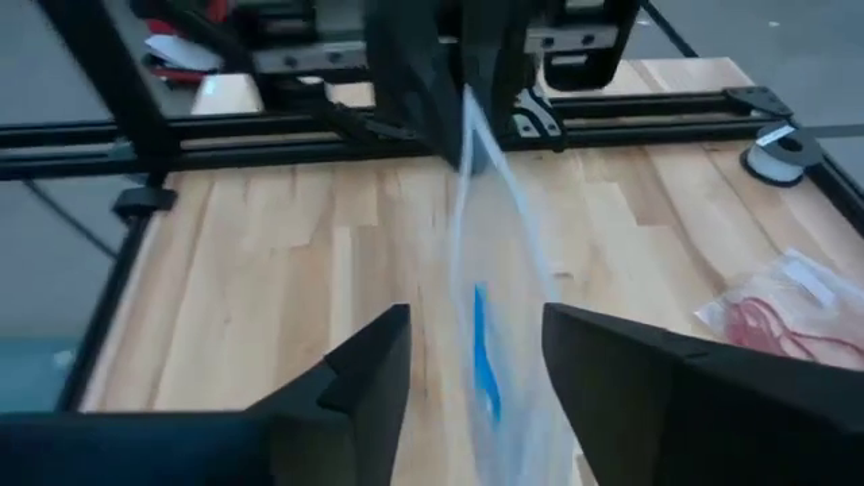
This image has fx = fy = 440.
How far ahead, along the approach direction, is the plastic bag at pixel (790, 315) from the gripper fingers?
[A] 38.6 cm [B] 24.4 cm
Answer: [B]
The plastic bag at pixel (790, 315), relative to the gripper: left side or right side?
[A] right [B] left
Answer: [A]
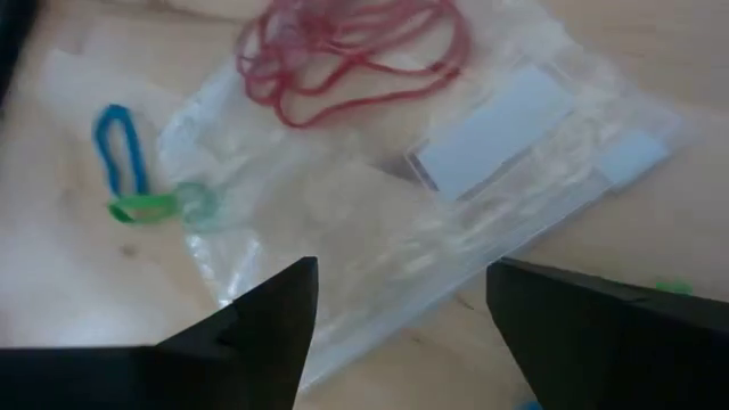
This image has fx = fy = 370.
How far ahead, along the approach direction, is the plastic bag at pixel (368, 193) from the gripper fingers?
[A] 4.9 cm [B] 7.3 cm [C] 3.3 cm
Answer: [C]
